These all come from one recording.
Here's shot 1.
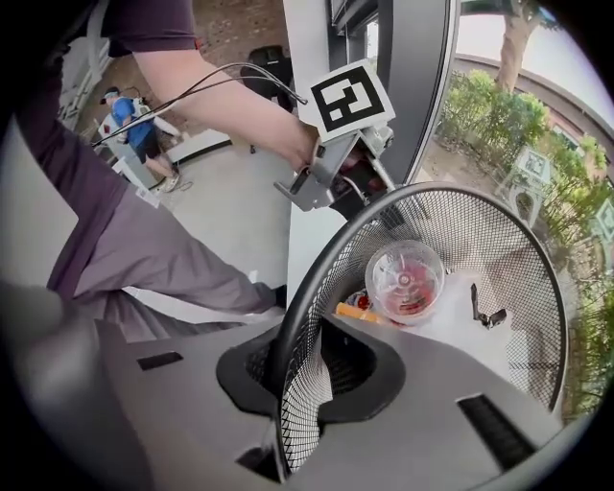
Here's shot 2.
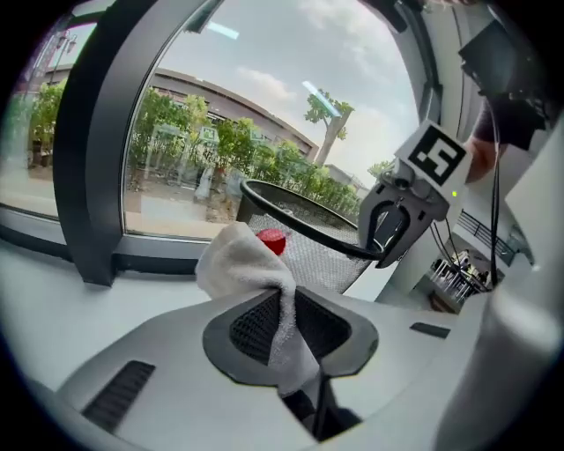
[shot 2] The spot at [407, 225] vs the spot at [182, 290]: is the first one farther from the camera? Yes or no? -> no
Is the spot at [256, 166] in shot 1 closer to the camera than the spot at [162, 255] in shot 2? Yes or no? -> no
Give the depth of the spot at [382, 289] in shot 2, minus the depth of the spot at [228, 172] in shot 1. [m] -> -0.78m
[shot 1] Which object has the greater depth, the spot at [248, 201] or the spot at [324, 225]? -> the spot at [248, 201]
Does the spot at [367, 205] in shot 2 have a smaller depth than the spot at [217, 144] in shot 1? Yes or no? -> yes
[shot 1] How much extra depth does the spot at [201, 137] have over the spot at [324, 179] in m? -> 1.37m
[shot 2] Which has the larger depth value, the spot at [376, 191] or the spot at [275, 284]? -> the spot at [376, 191]
